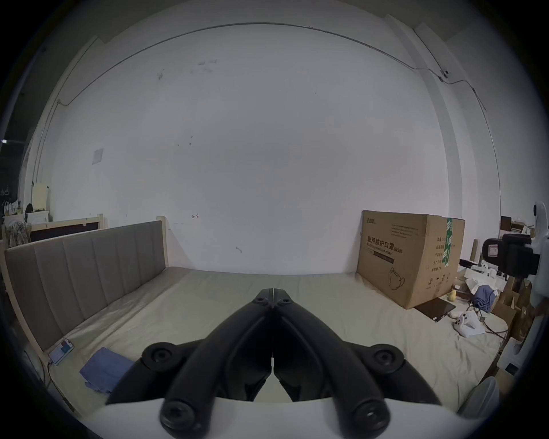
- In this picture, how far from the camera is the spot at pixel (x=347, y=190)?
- 112.4 centimetres.
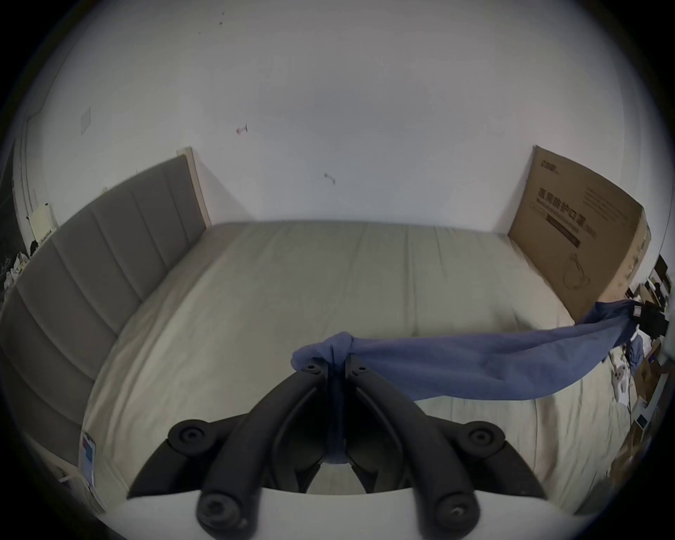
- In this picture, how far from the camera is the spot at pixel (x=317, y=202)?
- 77.3 centimetres.
